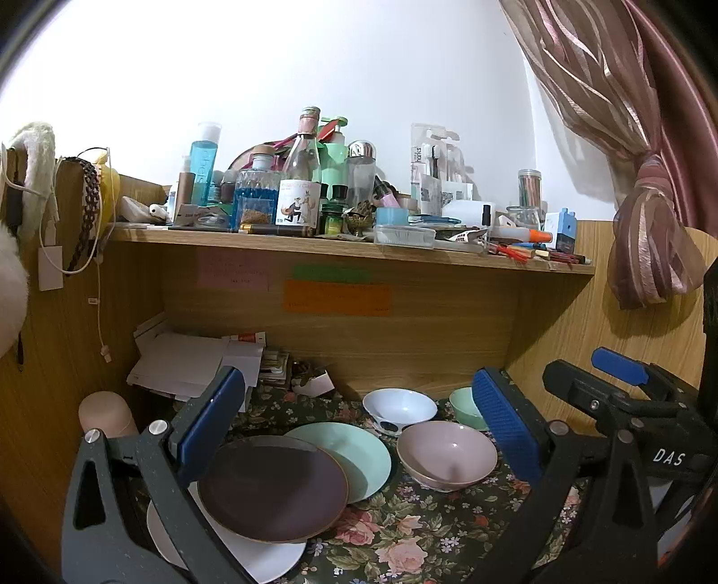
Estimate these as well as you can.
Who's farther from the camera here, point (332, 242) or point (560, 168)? point (560, 168)
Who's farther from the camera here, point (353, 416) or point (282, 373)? point (353, 416)
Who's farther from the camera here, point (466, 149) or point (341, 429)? point (466, 149)
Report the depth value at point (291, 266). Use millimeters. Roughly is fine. 487
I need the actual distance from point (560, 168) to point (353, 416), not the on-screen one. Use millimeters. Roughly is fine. 696
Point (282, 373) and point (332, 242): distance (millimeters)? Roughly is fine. 250
